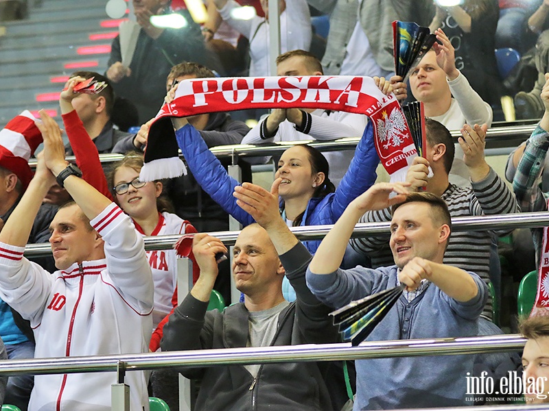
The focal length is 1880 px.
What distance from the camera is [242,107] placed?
7652mm

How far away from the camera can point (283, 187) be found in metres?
8.11

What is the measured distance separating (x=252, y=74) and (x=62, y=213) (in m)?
3.57

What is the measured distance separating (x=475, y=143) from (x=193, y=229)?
4.24 ft

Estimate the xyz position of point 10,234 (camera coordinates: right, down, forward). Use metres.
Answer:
(-0.95, 0.10, 6.74)

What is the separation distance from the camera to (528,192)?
24.0 feet

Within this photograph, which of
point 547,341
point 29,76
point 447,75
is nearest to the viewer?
point 547,341

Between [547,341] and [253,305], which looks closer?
[547,341]

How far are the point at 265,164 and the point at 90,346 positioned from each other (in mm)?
3944

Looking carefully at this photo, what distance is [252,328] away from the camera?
659 cm

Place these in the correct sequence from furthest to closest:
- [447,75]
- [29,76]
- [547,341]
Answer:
1. [29,76]
2. [447,75]
3. [547,341]

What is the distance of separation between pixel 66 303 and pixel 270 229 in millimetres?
1036

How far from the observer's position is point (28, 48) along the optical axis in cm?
1191

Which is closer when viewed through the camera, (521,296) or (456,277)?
(456,277)

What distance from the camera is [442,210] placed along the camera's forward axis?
609 centimetres

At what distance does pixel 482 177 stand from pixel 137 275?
4.54ft

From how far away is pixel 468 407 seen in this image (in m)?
4.67

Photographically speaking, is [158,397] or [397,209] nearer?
[397,209]

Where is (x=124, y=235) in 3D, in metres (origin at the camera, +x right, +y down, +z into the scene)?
(-0.51, 0.10, 6.43)

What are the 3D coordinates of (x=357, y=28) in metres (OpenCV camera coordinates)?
(0.47, -0.99, 10.49)

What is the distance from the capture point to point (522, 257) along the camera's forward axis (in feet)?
27.4

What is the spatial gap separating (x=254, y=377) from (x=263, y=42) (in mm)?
4597

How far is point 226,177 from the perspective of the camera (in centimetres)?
803
